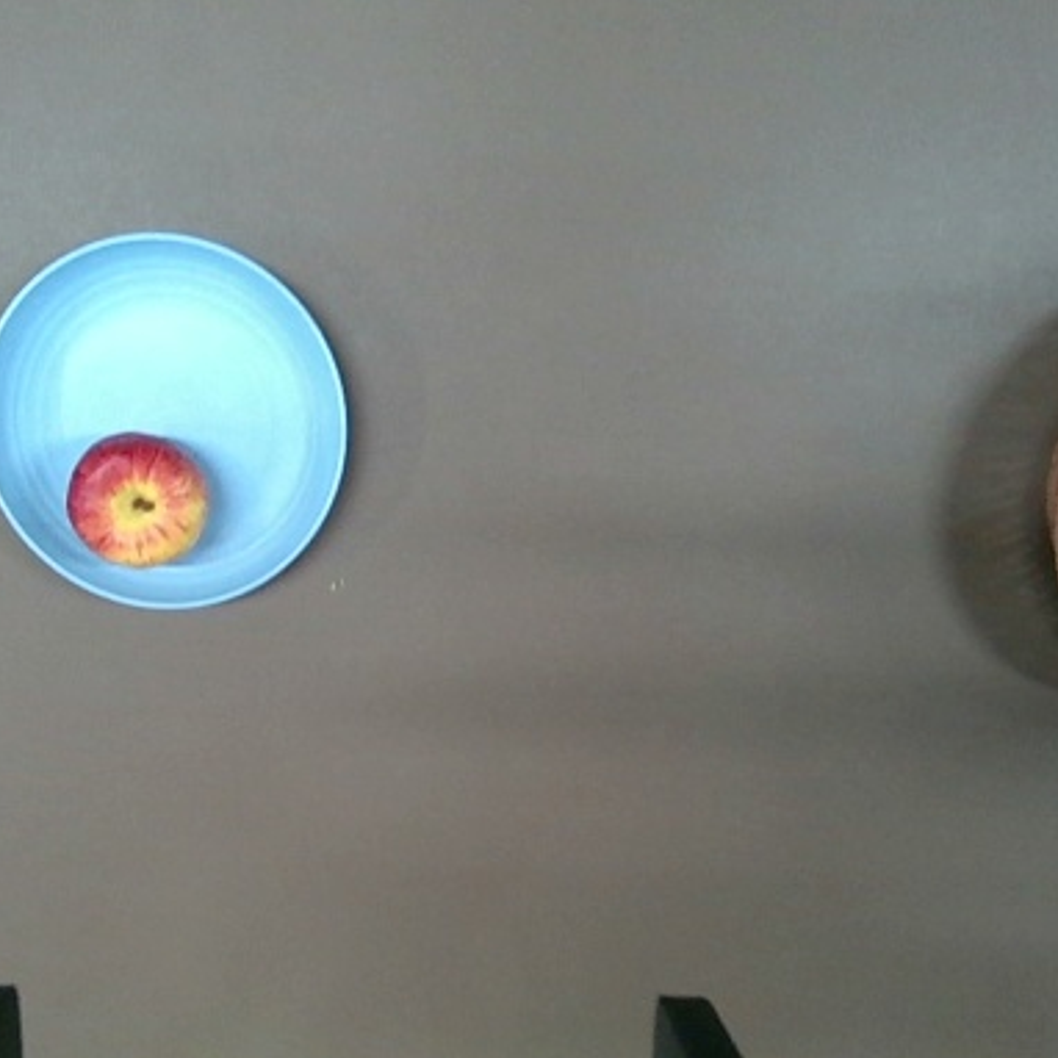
Judged by actual dimensions rather than image size, the smaller of the blue plate at (150, 333) and the apple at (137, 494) is the apple.
In order to be centred horizontally, the blue plate at (150, 333) would have to be shifted to the right.
The blue plate at (150, 333) is the target; the vertical direction the apple needs to travel in the image is up.
